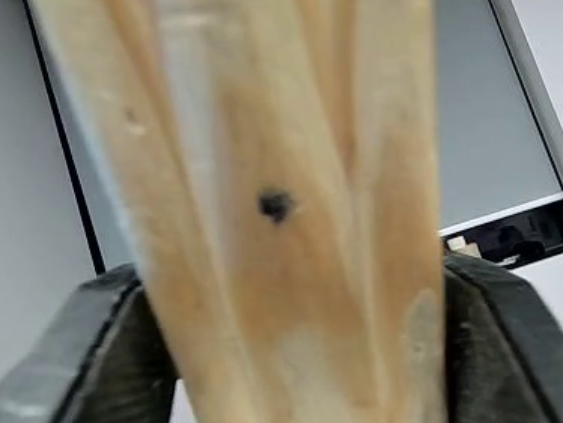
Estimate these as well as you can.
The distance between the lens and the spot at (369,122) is 61 millimetres.
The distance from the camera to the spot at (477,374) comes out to 62 millimetres.
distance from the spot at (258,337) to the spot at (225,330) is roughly 5 millimetres
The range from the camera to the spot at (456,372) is 68 millimetres.
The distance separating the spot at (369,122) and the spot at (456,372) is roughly 41 millimetres.
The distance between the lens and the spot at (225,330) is 66 millimetres.
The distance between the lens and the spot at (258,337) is 66 millimetres.
